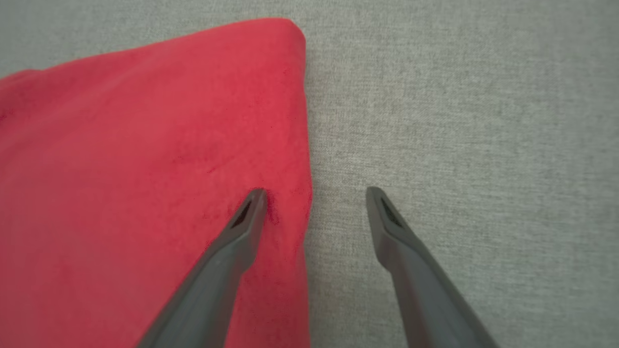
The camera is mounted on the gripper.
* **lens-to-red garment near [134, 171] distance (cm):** 11.2
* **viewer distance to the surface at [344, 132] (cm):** 12.5
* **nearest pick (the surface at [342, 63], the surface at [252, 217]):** surface at [252, 217]
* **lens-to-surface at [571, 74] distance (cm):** 12.0
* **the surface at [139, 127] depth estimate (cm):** 11.4
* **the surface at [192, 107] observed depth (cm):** 11.3
